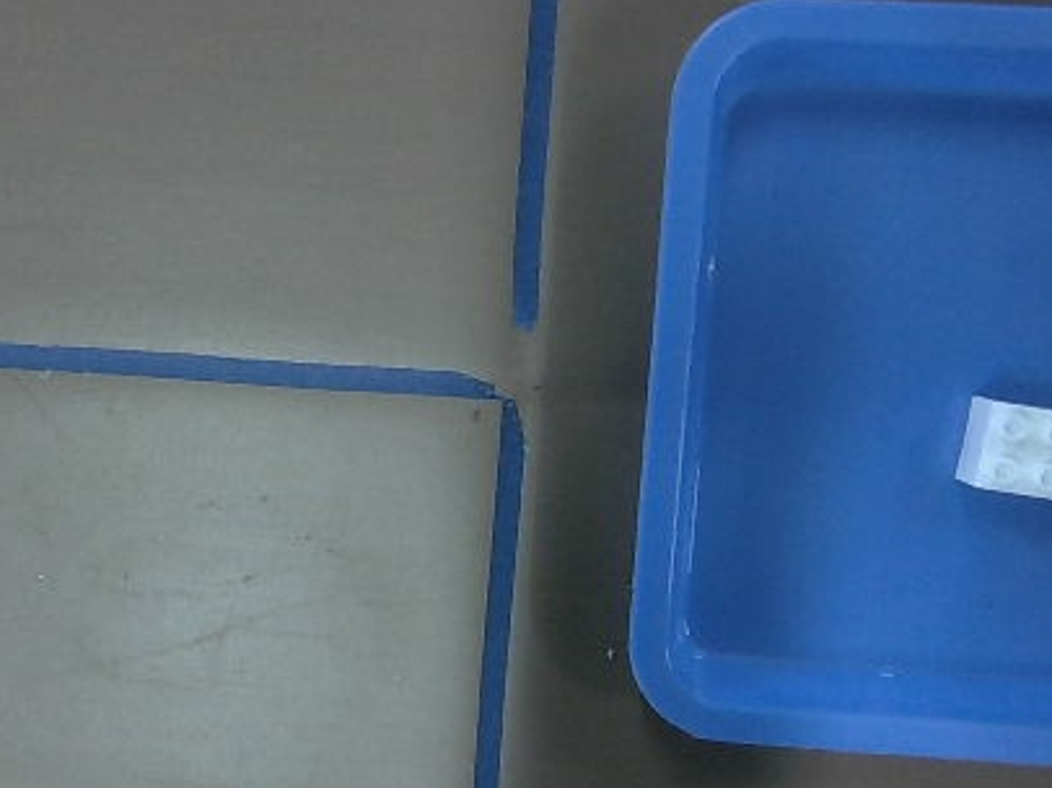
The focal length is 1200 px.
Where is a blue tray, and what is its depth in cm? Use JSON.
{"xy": [936, 206], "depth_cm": 44.4}
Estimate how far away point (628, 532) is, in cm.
46.9
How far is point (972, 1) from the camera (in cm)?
43.5
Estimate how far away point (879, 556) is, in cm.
46.3
